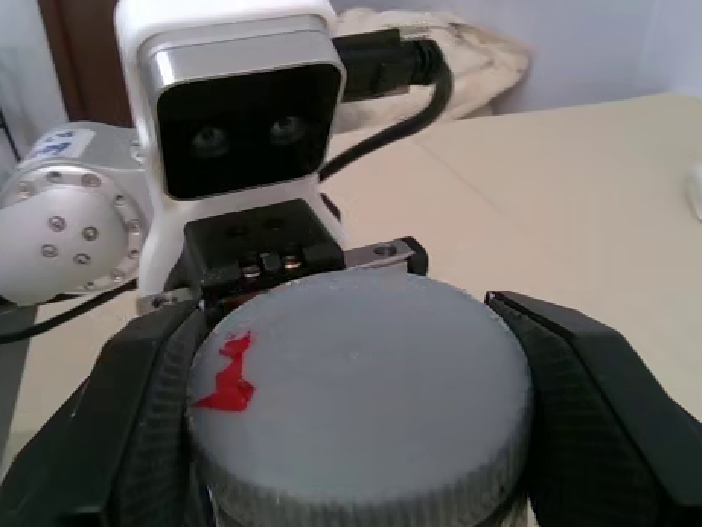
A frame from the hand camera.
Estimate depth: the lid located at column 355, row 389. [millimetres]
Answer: approx. 80 mm
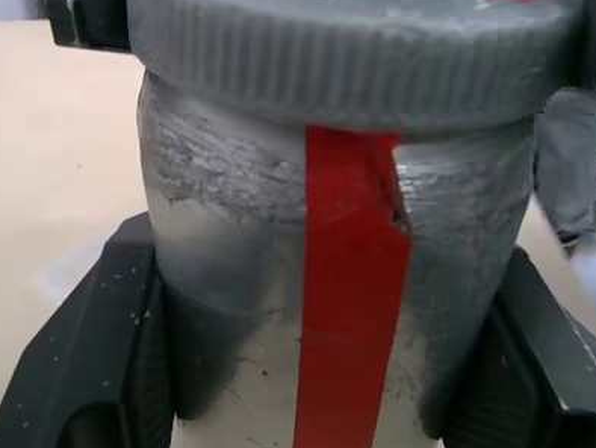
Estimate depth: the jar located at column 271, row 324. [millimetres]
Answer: approx. 64 mm
